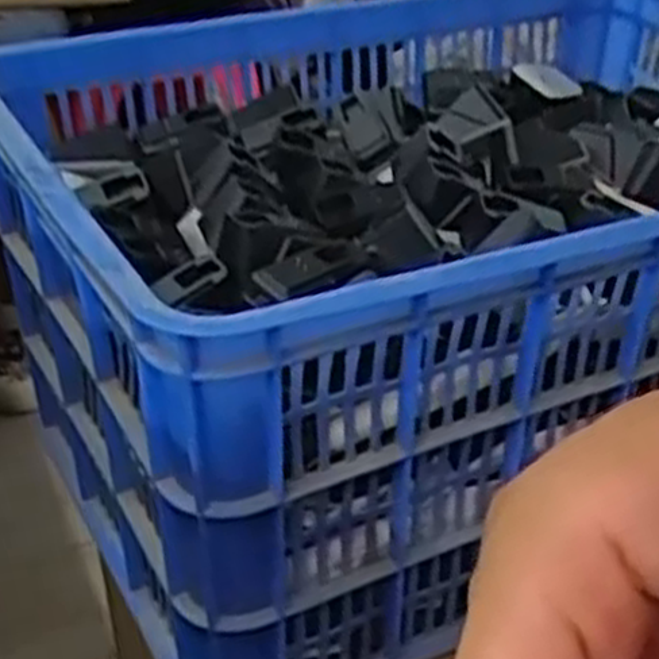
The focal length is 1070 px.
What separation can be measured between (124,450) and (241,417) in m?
0.159

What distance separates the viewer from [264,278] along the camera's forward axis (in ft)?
1.946

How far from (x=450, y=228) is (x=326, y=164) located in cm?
9.1

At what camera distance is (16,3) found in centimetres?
82.2

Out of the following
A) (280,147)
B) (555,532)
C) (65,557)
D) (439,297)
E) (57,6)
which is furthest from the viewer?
(65,557)

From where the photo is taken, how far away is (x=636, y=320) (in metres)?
0.627

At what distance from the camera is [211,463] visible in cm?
53.5

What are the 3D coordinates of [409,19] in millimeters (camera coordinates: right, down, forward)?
(66, -250, 884)

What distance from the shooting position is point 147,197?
0.702 metres

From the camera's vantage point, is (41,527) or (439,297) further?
(41,527)

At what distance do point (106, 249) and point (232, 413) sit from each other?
0.098 m

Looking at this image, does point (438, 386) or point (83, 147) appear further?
point (83, 147)

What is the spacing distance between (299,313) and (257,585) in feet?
0.608

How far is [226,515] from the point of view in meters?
0.546

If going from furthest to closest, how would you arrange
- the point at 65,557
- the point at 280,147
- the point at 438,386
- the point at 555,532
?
the point at 65,557 → the point at 280,147 → the point at 438,386 → the point at 555,532

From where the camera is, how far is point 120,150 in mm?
761

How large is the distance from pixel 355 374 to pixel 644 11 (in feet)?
1.847

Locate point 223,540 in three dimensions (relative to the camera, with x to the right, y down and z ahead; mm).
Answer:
(-57, 114, 575)

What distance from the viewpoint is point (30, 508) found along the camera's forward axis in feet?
4.703

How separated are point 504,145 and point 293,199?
0.169 m

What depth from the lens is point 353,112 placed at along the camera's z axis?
787 millimetres

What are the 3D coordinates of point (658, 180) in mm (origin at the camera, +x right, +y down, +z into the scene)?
(219, -99, 704)

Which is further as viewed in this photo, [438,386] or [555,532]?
[438,386]
